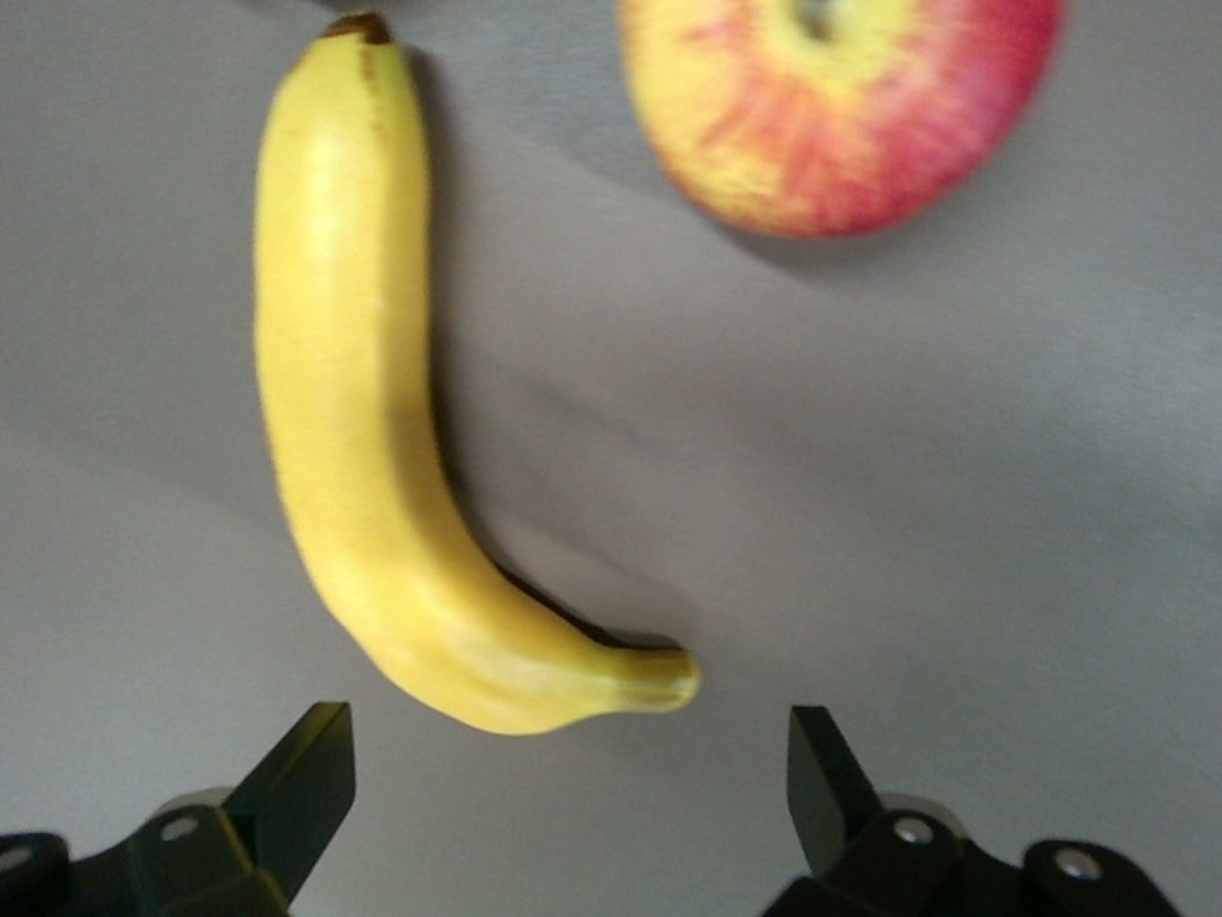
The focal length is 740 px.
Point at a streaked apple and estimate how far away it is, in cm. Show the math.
Pixel: (842, 107)
Opposite edges: (640, 119), (1016, 119)
Size in the image = 1016 - 640 = 376 px
Actual size ≈ 6.0 cm
Depth = focal length * actual size / size in the image = 740 * 6.0 / 376 = 11.8 cm
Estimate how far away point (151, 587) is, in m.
0.242
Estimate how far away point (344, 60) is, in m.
0.160
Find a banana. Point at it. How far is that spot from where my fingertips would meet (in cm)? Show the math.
Where the fingertips would meet: pixel (570, 746), depth ≈ 16.4 cm
Banana: pixel (356, 419), depth ≈ 17.8 cm
Forward = object depth - fingertip depth = 17.8 - 16.4 = 1.4 cm
Right of the fingertips ≈ -5.3 cm
Down from the fingertips ≈ -7.4 cm
Total distance = sqrt(forward^2 + right^2 + down^2) = sqrt(1.4^2 + (-5.3)^2 + (-7.4)^2) = 9.2 cm
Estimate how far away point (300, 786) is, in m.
0.126
